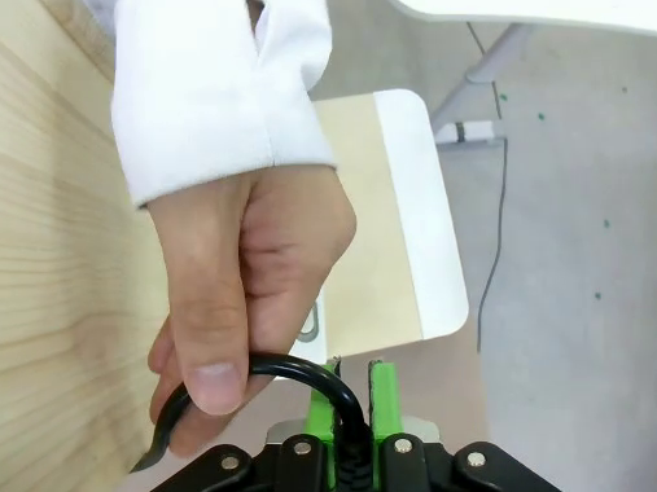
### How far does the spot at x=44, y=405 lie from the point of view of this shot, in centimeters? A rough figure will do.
12 centimeters

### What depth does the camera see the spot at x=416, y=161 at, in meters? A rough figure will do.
0.36 meters

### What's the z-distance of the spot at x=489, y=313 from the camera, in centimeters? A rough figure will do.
133 centimeters

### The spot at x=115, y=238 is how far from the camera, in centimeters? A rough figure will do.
20 centimeters

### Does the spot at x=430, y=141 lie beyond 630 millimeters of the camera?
nope

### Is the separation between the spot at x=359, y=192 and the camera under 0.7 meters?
yep

